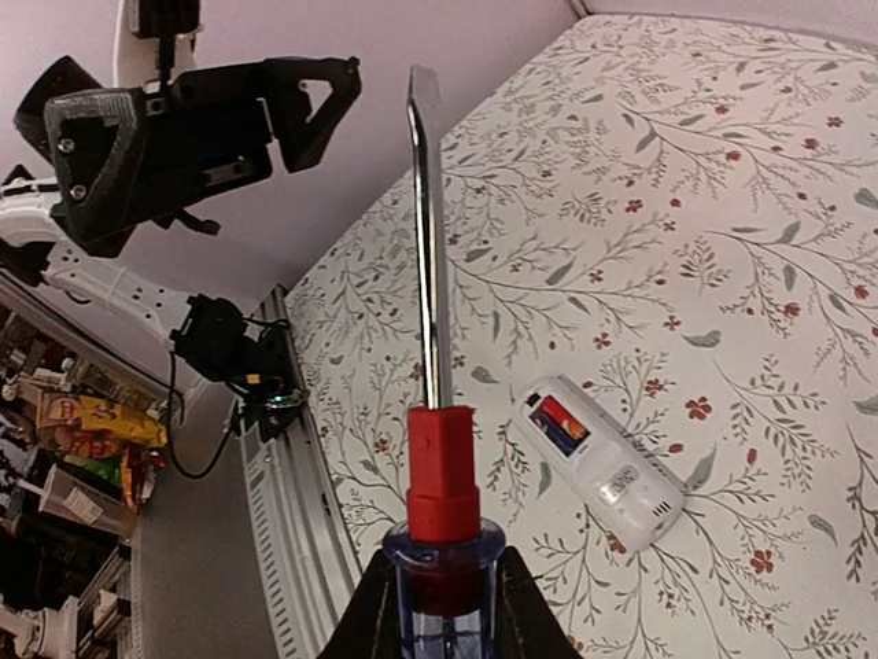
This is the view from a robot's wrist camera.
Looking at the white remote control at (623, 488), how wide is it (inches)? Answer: Around 1.8 in, I'd say.
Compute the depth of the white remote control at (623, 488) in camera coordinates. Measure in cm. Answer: The depth is 24.6 cm.
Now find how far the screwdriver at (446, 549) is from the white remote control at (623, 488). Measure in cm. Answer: Roughly 20.4 cm in a straight line.
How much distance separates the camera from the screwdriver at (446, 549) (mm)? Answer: Around 79 mm.
